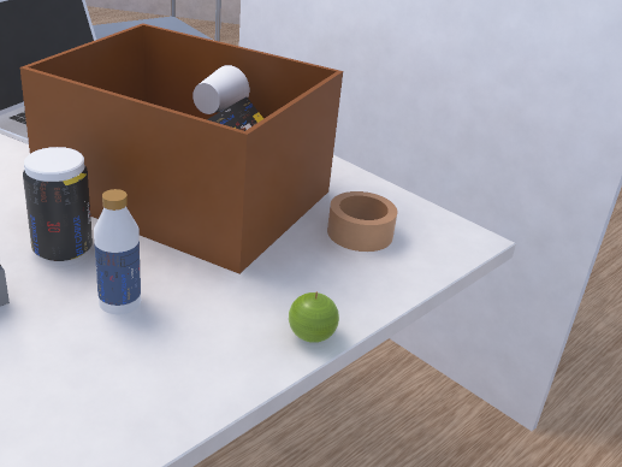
Let me know the depth of the bottle located at (117, 255). Use cm. -> roughly 90.4 cm
The surface at (439, 173) closer than the surface at (273, 275)? Answer yes or no. -> no
hey which is further back, the surface at (327, 74) or the surface at (302, 408) -> the surface at (302, 408)
Q: distance between the bottle located at (117, 255) and the surface at (1, 276)? Use cm. -> roughly 15.9 cm
distance camera the surface at (76, 254)
Use cm. -> roughly 104.0 cm
Distance of the surface at (273, 275) relative to the surface at (302, 408)? Use cm. -> roughly 77.3 cm
How far back from the lens is the surface at (1, 276)? Use cm. -> roughly 92.0 cm
camera to the surface at (72, 269) distance pls
Use cm. -> roughly 102.7 cm
